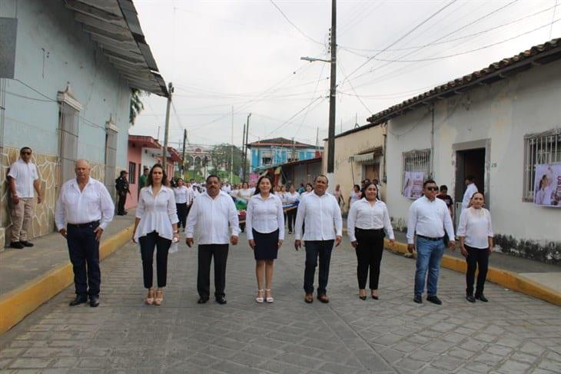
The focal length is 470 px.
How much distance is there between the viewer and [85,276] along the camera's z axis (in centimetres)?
582

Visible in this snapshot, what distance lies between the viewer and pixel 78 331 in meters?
4.82

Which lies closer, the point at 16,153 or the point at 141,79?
the point at 16,153

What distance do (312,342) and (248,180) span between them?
5329 centimetres

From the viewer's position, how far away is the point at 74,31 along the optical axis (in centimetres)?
1181

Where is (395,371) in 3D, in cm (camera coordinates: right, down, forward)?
(98, 157, 402)

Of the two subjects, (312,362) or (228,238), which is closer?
(312,362)

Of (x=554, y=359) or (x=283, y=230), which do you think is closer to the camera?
(x=554, y=359)

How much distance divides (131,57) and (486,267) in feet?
38.4

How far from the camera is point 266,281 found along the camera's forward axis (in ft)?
20.8

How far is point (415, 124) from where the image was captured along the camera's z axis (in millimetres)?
15047

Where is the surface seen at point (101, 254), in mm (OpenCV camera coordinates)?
(-3459, 1309, 9148)

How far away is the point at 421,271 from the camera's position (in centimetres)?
653

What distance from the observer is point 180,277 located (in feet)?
25.5

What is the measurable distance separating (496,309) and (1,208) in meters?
8.03

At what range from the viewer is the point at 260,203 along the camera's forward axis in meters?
6.32

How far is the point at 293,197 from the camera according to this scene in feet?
50.0

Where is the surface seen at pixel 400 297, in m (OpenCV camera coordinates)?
(1.72, 1.59, 6.79)

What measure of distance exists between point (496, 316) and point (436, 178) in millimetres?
8126

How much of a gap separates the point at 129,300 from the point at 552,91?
857 centimetres

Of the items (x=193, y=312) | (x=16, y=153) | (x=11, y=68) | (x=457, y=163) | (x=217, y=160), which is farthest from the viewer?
(x=217, y=160)

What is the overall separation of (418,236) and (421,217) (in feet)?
0.88

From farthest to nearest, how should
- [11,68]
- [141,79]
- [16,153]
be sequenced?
1. [141,79]
2. [16,153]
3. [11,68]
